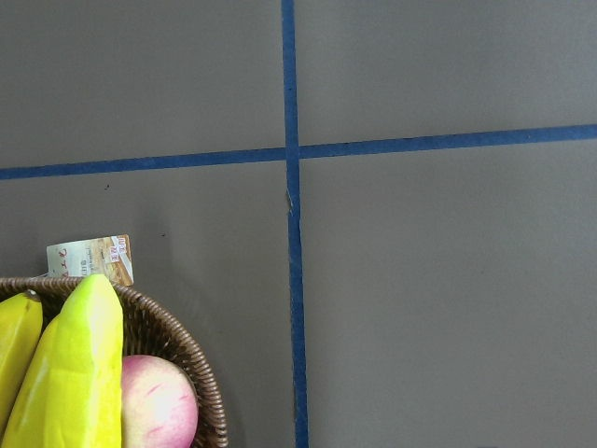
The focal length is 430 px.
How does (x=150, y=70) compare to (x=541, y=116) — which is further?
(x=150, y=70)

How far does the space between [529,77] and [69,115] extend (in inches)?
14.49

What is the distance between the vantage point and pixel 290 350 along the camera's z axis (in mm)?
334

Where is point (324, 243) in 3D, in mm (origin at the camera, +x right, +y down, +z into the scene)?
(19, 16, 331)

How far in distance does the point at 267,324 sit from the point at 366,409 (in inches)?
3.84

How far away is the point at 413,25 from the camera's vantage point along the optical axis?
32.2 centimetres

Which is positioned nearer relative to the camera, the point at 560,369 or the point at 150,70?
the point at 560,369

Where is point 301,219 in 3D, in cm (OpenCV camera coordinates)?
(0.2, -0.2, 33.4)

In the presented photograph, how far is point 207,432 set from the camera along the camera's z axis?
0.300 meters

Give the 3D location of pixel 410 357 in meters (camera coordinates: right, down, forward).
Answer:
(0.082, 0.100, 0.319)

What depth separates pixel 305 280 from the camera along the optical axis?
1.093ft

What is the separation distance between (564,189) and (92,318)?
322 millimetres

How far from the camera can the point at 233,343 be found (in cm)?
34.1

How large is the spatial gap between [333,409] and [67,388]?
184 mm

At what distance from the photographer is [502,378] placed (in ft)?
1.009

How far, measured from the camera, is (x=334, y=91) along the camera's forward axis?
33.2 cm

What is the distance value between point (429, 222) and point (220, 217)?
16.1 cm

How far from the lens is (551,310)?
0.993ft

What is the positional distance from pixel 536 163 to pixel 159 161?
289mm

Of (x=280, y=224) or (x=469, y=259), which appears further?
(x=280, y=224)

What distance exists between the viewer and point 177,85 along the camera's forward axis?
354mm
